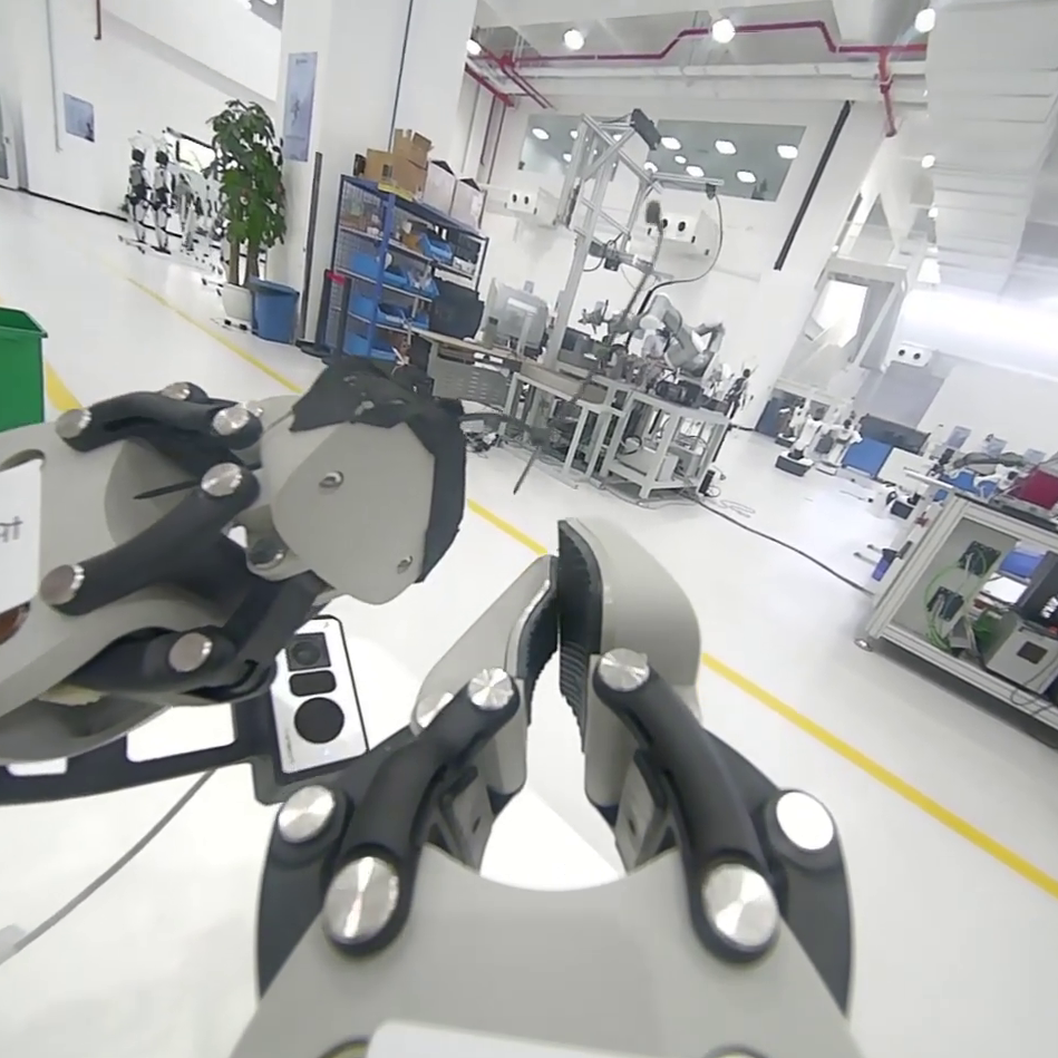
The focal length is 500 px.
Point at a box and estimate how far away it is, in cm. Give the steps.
Pixel: (390, 170)
Endpoints: (365, 160), (423, 183)
Apparent size = sqrt((423 - 365)^2 + (183 - 160)^2) = 62 px
Real size: about 47.8 cm
Depth = focal length * real size / apparent size = 500 * 47.8 / 62 = 385.5 cm
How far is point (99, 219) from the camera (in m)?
5.580
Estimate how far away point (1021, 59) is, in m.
3.461
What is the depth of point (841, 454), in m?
6.506
